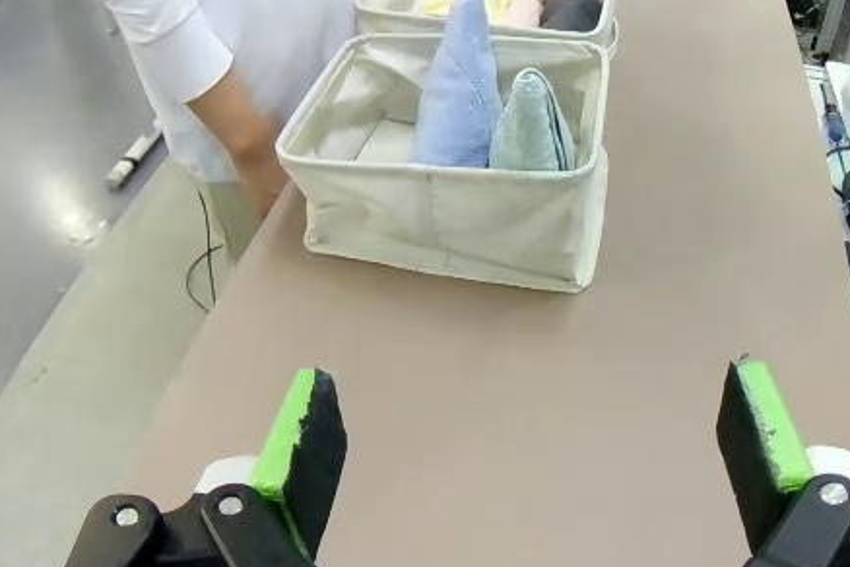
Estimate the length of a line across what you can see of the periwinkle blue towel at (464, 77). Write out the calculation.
Real size ≈ 6.4 cm
Endpoints: (428, 70), (494, 83)
Size in pixels = √((494 − 428)² + (83 − 70)²) = 67 px
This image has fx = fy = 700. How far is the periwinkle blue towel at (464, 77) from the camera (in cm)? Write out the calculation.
Distance from the camera = focal length × real size ÷ size in pixels = 700 × 6.4 ÷ 67 = 66.9 cm
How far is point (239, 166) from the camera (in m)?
0.777
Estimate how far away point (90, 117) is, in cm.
229.8
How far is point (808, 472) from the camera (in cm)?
10.2
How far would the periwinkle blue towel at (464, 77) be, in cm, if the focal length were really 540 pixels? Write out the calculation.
Distance from the camera = focal length × real size ÷ size in pixels = 540 × 6.4 ÷ 67 = 51.6 cm
